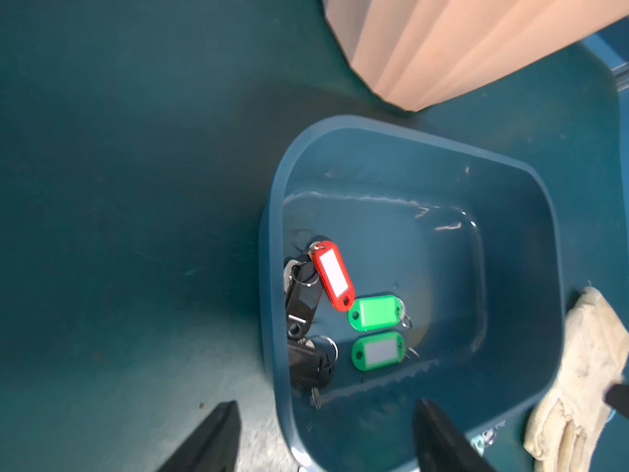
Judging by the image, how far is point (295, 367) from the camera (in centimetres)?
15.7

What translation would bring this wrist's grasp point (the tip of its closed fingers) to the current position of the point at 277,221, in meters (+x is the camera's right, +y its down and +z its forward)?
(-0.020, -0.060, 0.018)

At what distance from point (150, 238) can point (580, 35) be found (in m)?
0.240

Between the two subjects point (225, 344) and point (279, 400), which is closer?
point (279, 400)

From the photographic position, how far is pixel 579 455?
292mm

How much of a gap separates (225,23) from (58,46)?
8.2 cm

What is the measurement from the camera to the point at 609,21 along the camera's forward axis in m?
0.124

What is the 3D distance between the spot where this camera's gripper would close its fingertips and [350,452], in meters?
0.073

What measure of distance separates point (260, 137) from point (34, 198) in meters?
0.109

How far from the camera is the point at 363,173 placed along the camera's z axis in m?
0.173

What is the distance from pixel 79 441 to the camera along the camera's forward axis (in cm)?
12.1

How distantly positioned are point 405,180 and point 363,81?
0.082 meters

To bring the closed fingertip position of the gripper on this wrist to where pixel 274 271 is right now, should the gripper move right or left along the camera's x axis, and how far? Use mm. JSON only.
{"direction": "left", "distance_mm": 21}

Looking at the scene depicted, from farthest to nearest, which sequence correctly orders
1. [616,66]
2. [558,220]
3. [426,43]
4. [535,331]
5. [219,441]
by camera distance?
[616,66] > [558,220] > [535,331] > [426,43] > [219,441]

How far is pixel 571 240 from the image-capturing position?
0.350 metres

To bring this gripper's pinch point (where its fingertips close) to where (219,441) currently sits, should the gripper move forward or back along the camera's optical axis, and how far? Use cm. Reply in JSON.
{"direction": "back", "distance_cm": 2.3}

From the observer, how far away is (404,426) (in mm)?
158

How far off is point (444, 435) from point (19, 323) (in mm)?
168

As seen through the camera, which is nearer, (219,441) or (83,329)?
(219,441)

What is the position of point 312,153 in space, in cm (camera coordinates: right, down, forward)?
(0.0, -3.8, 13.5)

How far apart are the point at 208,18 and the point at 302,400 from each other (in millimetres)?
220

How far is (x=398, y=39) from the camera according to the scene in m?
0.152

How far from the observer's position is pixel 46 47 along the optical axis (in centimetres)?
13.1

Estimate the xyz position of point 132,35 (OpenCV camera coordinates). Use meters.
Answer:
(-0.093, -0.097, 0.146)

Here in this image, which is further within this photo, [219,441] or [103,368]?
[103,368]

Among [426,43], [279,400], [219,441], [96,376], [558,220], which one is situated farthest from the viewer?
[558,220]

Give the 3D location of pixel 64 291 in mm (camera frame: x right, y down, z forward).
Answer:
(-113, 24, 124)
